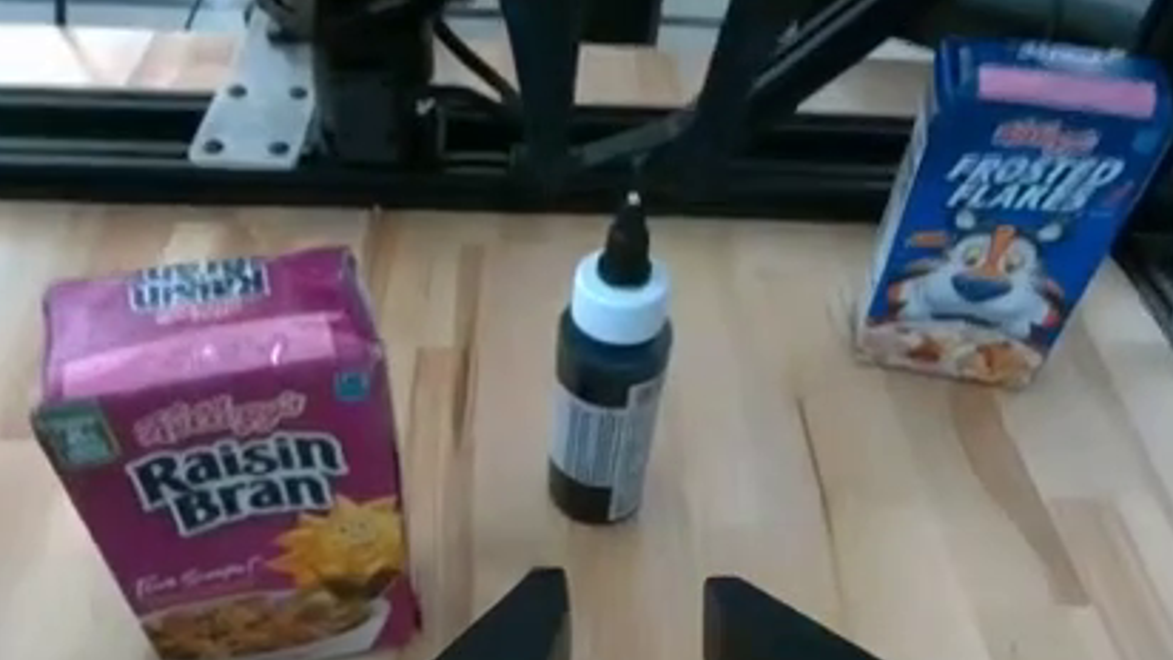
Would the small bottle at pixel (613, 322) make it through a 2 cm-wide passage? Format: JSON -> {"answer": false}
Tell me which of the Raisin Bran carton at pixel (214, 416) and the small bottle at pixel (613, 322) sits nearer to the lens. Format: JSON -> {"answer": "Raisin Bran carton"}
